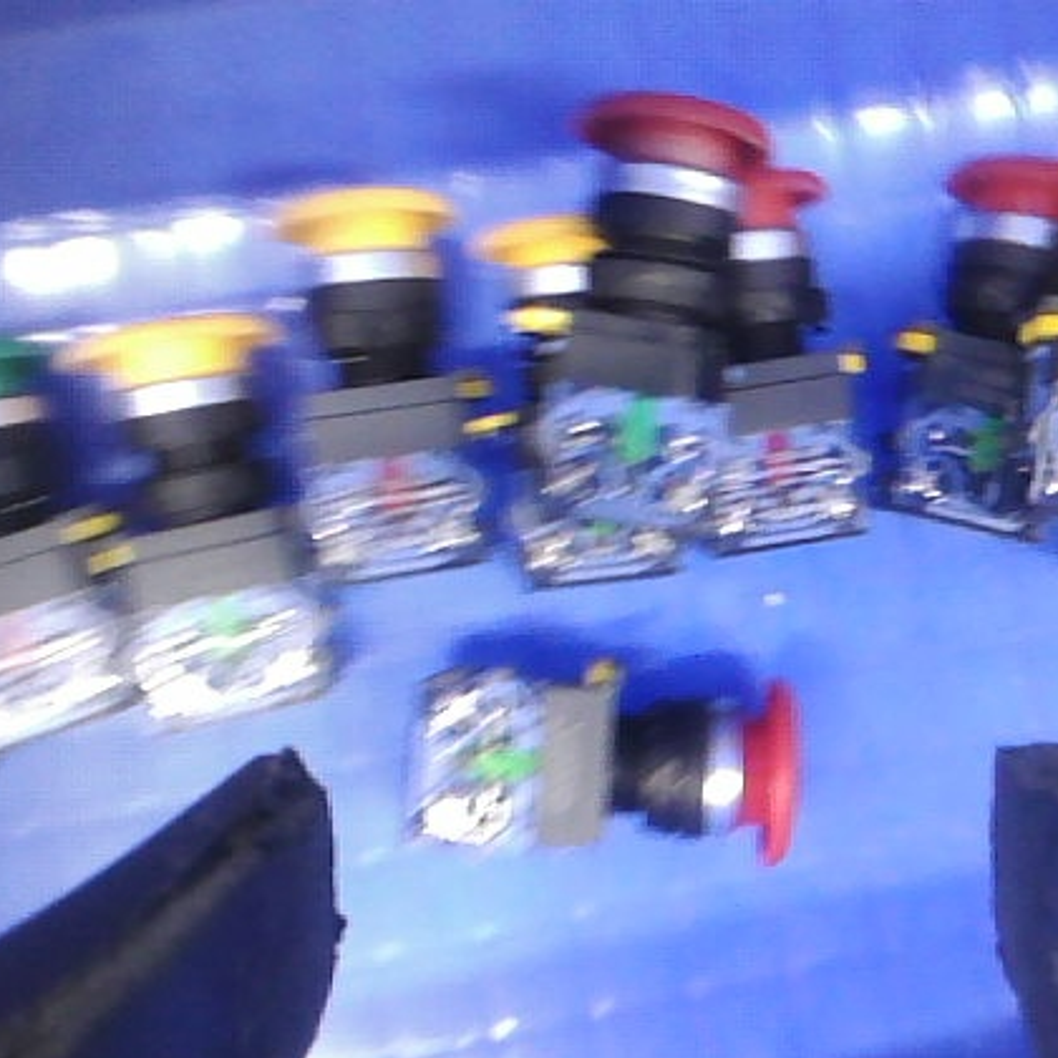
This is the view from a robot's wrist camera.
**Question:** Please report the distance between the lens and the red button at pixel 641,127. Give it in centimetres.
**Answer:** 21.8 cm

**Question:** From the image, estimate how long the red button at pixel 641,127 really is. Give it in centimetres.
**Answer:** 3.4 cm

